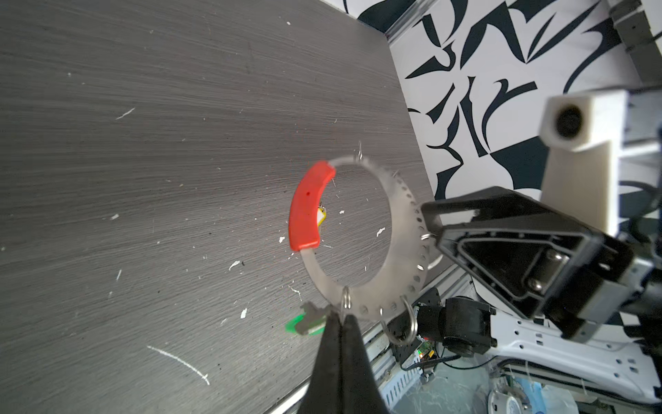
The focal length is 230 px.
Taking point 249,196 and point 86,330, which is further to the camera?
point 249,196

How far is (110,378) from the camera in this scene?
219mm

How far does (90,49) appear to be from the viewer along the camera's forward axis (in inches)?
10.57

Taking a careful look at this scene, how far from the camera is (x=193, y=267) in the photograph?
0.281 meters

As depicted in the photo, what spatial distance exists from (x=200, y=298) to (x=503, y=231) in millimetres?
315

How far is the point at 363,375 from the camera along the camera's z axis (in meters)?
0.065

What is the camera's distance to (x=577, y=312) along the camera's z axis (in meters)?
0.141

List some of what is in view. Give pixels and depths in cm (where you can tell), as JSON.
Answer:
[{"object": "desk", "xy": [143, 143], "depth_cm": 27.9}, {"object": "keyring", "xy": [406, 204]}]

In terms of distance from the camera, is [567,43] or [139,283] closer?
[139,283]

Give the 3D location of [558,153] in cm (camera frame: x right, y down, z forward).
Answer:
(15.8, -3.0, 16.7)

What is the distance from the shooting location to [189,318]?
266 millimetres

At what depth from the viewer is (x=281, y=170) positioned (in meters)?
0.391

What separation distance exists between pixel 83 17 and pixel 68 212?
21.8 cm

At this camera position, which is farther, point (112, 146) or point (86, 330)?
point (112, 146)

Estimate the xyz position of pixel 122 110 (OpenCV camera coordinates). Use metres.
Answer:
(-0.258, -0.097, 0.274)

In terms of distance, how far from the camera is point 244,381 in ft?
0.935

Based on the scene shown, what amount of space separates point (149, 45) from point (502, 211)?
1.488 feet

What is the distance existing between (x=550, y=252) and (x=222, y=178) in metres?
0.354
